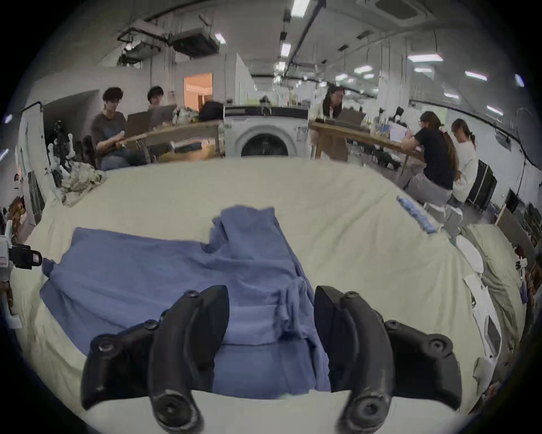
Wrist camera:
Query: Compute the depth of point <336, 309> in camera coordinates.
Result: about 7 cm
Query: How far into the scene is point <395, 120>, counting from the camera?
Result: about 242 cm
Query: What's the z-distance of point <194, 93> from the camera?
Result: about 428 cm
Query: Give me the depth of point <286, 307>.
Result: about 17 cm
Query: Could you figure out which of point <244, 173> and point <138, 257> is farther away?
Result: point <244, 173>
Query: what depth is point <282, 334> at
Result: about 15 cm
